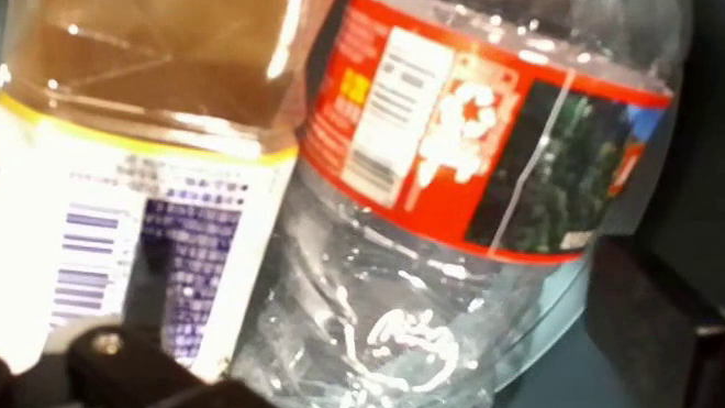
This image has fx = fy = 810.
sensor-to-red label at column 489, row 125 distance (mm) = 151
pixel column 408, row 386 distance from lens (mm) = 177
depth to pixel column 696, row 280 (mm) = 213
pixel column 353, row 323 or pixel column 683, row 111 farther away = pixel column 683, row 111
